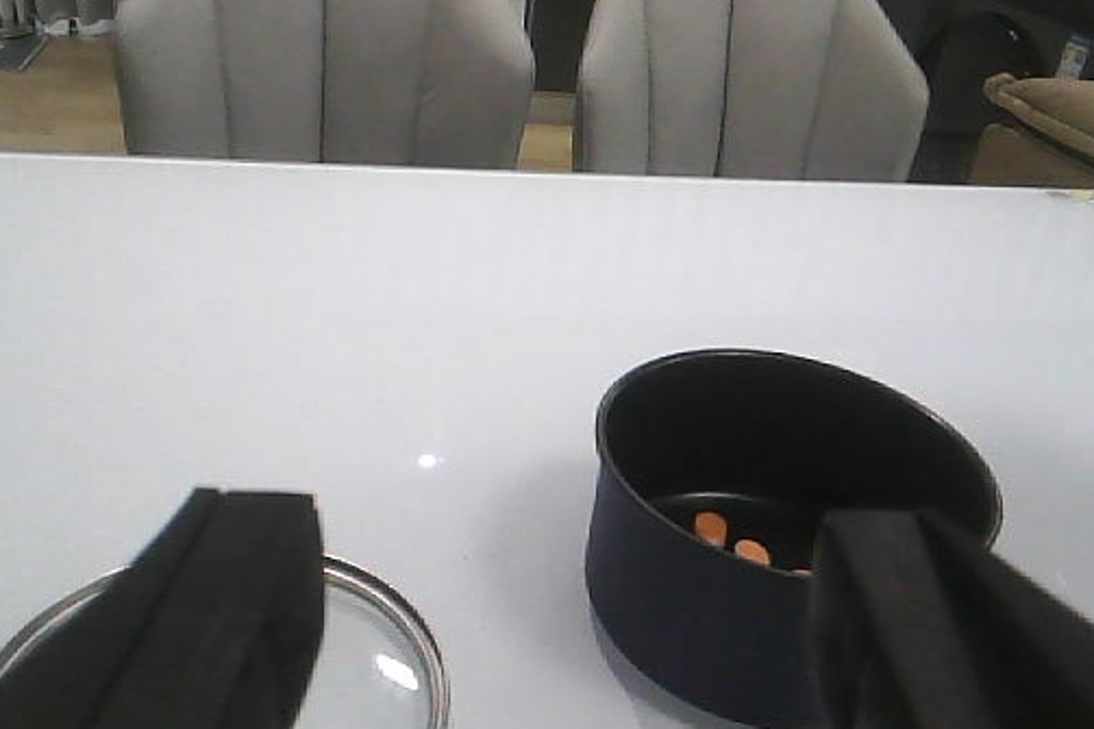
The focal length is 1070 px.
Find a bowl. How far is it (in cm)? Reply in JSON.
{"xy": [731, 449], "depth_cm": 54.0}
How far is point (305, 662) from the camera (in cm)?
11.1
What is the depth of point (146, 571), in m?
0.097
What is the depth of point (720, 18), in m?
1.316
